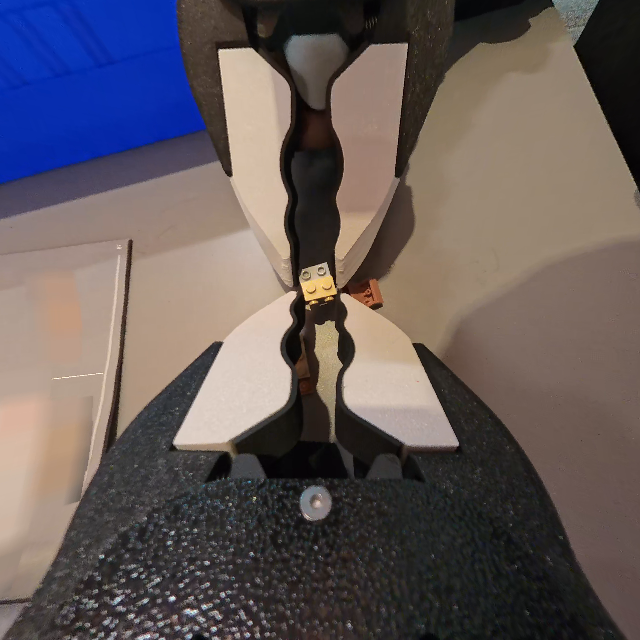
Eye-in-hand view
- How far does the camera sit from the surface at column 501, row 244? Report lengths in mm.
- Approximately 161 mm
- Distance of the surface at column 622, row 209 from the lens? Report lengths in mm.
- Approximately 162 mm
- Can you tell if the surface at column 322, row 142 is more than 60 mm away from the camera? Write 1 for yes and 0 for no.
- 1
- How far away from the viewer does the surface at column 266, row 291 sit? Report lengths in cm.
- Approximately 16.2 cm
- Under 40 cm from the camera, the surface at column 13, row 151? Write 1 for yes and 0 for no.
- 1
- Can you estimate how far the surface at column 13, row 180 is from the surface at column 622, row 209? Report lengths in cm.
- Approximately 40.6 cm
